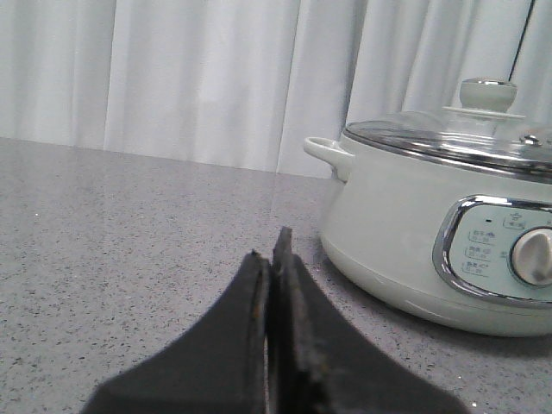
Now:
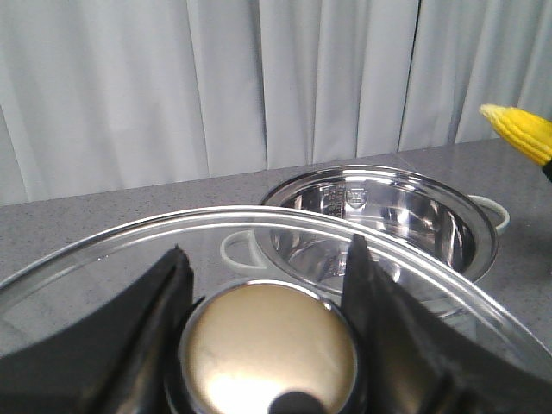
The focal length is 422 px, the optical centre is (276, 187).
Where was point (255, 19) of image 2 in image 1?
[359, 26]
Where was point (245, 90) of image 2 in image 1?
[332, 91]
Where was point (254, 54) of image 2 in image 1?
[350, 59]
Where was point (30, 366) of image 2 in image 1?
on the gripper
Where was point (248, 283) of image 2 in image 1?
moved
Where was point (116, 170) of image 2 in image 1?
[192, 140]
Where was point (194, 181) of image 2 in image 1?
[260, 172]
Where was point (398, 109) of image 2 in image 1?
hidden
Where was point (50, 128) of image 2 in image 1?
[147, 82]
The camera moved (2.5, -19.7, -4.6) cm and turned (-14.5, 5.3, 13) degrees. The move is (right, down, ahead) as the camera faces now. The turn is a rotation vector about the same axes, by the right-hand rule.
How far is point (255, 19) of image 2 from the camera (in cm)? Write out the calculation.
Same point in image 1: (359, 26)
Lens distortion: small
With the camera's turn undone = (359, 26) rotated by (14.5, -5.3, -13) degrees = (272, -122)
Disparity in y = -122 - 19 = -141 px
Pixels from centre = -122 - 187 = -309 px
Depth = (focal length · move down - pixels from centre · move ahead) / disparity = (422 · (-19.7) - (-309) · (-4.6)) / (-141) = (-8313.4 - 1421.4) / (-141) = -9734.8 / (-141) = 69.0 cm
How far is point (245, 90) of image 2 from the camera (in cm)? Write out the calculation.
Same point in image 1: (332, 91)
Lens distortion: small
With the camera's turn undone = (332, 91) rotated by (14.5, -5.3, -13) degrees = (258, -36)
Disparity in y = -36 - 90 = -126 px
Pixels from centre = -36 - 187 = -223 px
Depth = (focal length · move down - pixels from centre · move ahead) / disparity = (422 · (-19.7) - (-223) · (-4.6)) / (-126) = (-8313.4 - 1025.8) / (-126) = -9339.2 / (-126) = 74.1 cm
